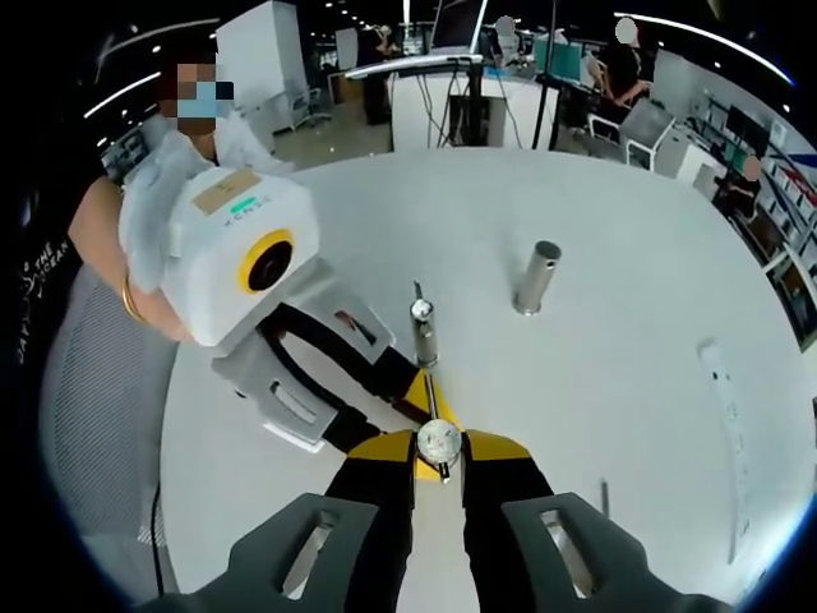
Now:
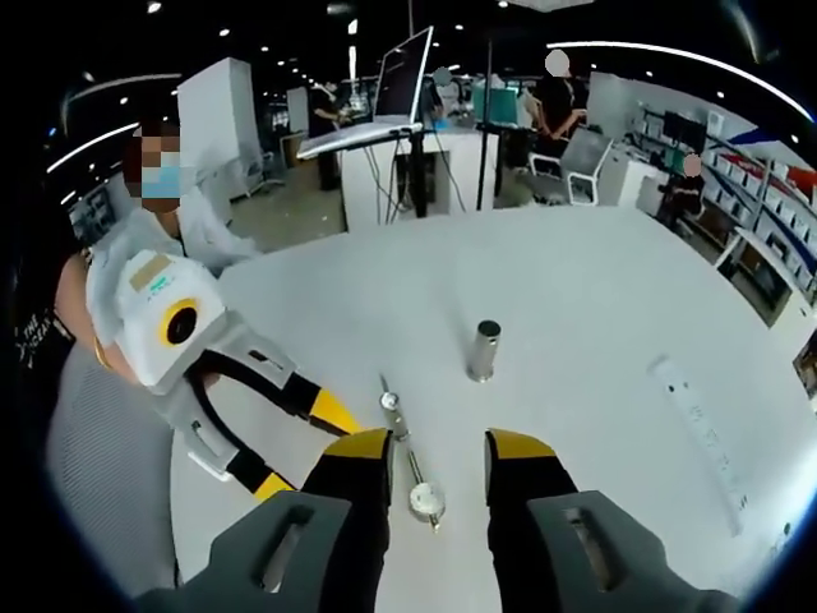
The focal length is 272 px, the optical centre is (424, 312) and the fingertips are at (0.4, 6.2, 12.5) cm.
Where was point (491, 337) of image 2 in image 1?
[550, 260]
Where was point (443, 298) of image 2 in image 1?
[494, 222]
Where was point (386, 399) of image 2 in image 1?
[417, 307]
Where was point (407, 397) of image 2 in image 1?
[441, 317]
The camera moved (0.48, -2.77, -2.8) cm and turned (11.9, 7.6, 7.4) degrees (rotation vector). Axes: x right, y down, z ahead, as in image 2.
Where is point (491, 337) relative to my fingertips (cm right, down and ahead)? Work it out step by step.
Match in image 1: (550, 260)
Lens distortion: too large to triangulate
Depth by eye ~ 21.0 cm
Right of the camera = (x - centre x) * depth / focal length = (491 - 424) * 21.0 / 272 = 5.2 cm
Down from the camera = (y - centre y) * depth / focal length = (337 - 312) * 21.0 / 272 = 1.9 cm
Offset = (right, down, depth) - fingertips = (5.2, 1.9, 21.0) - (0.4, 6.2, 12.5) = (4.8, -4.3, 8.5) cm
Between the fingers? no
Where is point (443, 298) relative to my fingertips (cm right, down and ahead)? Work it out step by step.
Match in image 1: (494, 222)
Lens distortion: too large to triangulate
Depth by eye ~ 34.1 cm
Right of the camera = (x - centre x) * depth / focal length = (443 - 424) * 34.1 / 272 = 2.4 cm
Down from the camera = (y - centre y) * depth / focal length = (298 - 312) * 34.1 / 272 = -1.8 cm
Offset = (right, down, depth) - fingertips = (2.4, -1.8, 34.1) - (0.4, 6.2, 12.5) = (2.0, -8.0, 21.6) cm
Between the fingers? no
